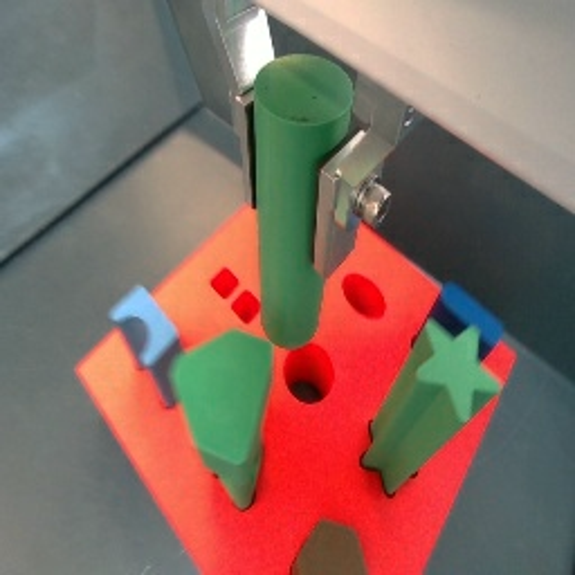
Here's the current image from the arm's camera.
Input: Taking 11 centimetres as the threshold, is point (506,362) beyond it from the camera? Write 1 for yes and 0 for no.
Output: 1
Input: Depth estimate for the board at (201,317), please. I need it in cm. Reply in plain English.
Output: The range from the camera to the board at (201,317) is 26.8 centimetres.
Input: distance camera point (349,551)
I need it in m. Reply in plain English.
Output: The distance from the camera to point (349,551) is 0.159 metres.
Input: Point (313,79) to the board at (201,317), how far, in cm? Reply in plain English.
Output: The Euclidean distance from point (313,79) to the board at (201,317) measures 18.1 centimetres.
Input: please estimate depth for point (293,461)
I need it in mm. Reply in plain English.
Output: The camera sees point (293,461) at a depth of 224 millimetres.
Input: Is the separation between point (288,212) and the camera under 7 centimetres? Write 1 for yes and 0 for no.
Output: 0
